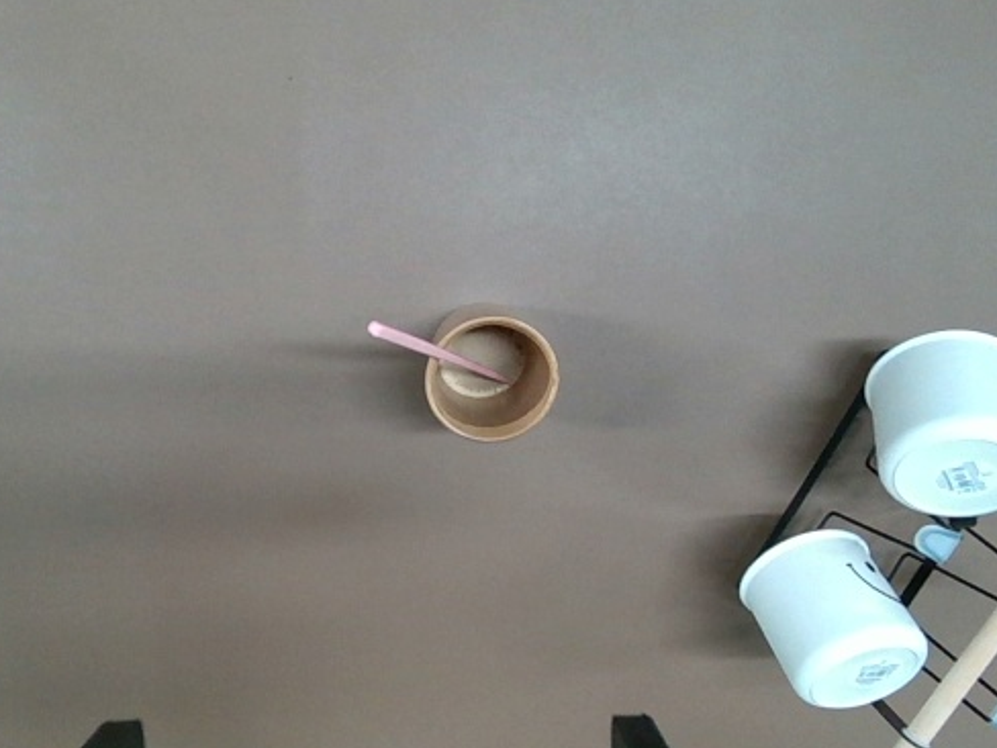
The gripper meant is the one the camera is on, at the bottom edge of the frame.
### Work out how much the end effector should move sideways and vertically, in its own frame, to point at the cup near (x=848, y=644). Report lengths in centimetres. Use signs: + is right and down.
[27.1, 10.5]

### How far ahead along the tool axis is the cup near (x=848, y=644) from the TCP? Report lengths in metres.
0.311

